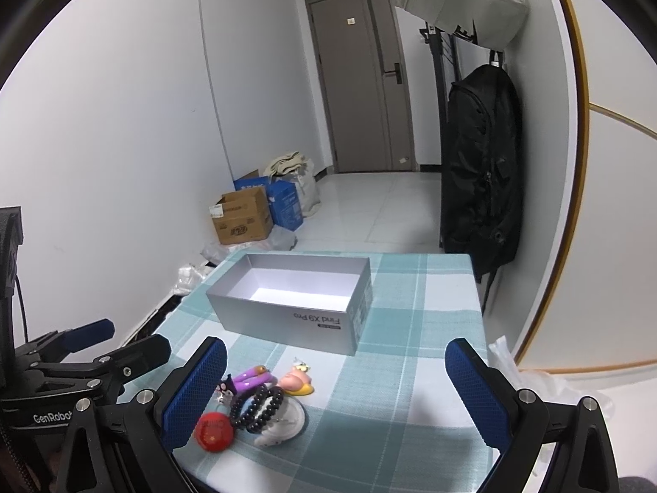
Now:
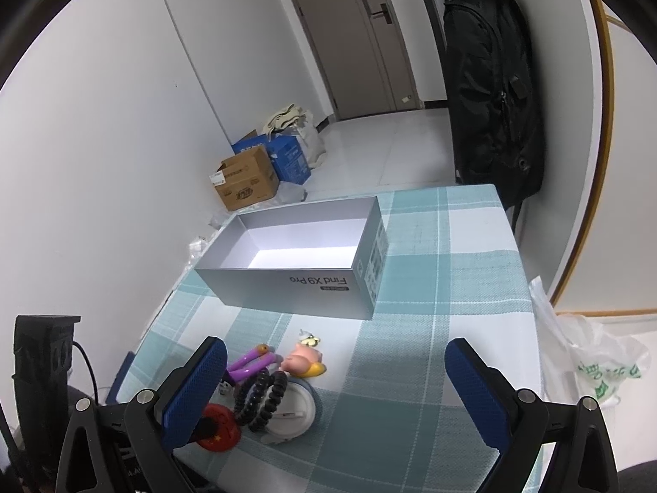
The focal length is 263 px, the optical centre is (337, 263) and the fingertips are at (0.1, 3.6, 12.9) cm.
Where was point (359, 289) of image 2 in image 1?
[349, 330]
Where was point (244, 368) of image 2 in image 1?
[244, 382]
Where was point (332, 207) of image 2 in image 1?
[330, 261]
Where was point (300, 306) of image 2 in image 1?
[296, 338]
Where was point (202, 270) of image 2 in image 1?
[212, 295]
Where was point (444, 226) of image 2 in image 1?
[421, 287]
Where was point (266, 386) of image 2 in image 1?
[265, 397]
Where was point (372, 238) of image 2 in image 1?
[362, 291]
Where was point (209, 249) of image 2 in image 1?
[220, 278]
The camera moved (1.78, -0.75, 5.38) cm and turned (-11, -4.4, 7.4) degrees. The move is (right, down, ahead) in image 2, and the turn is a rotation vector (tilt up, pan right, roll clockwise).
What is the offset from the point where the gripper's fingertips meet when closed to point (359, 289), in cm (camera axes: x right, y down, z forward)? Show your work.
In image 1: (349, 330)
Lens distortion: too large to triangulate
Estimated depth ≈ 19.2 cm
Right of the camera = (x − centre x) × depth / focal length = (359 − 337) × 19.2 / 263 = 1.6 cm
Down from the camera = (y − centre y) × depth / focal length = (289 − 263) × 19.2 / 263 = 1.9 cm
From the fingertips = (right, down, depth) − fingertips = (1.6, 1.9, 19.2) − (0.1, 3.6, 12.9) = (1.5, -1.7, 6.3) cm
If I closed now, would that point be between the fingertips? no
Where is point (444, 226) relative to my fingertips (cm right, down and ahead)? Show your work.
In image 1: (421, 287)
Lens distortion: small
Corrected for the turn = (421, 287) rotated by (11, 4.4, -7.4) degrees = (444, 224)
Disparity in y = 224 − 226 = -2 px, too small to triangulate
Estimated depth ≈ 27.2 cm
Right of the camera ≈ 11.9 cm
Down from the camera ≈ -4.1 cm
From the fingertips = (right, down, depth) − fingertips = (11.9, -4.1, 27.2) − (0.1, 3.6, 12.9) = (11.8, -7.7, 14.3) cm
If I closed now, would that point be between the fingertips? no
